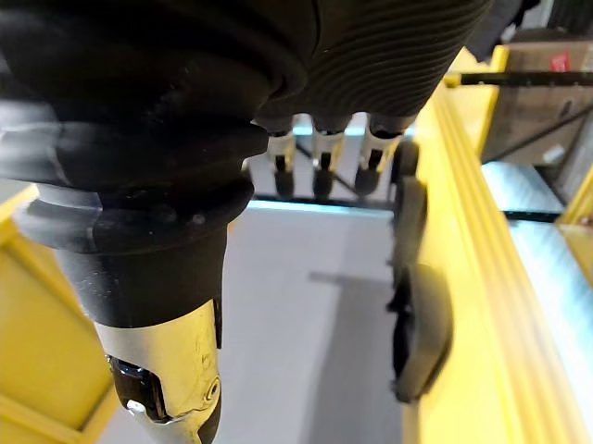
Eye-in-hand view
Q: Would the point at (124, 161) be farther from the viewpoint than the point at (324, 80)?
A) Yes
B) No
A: B) No
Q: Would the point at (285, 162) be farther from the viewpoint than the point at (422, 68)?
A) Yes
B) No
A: A) Yes
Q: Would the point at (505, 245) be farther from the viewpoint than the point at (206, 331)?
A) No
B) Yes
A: B) Yes
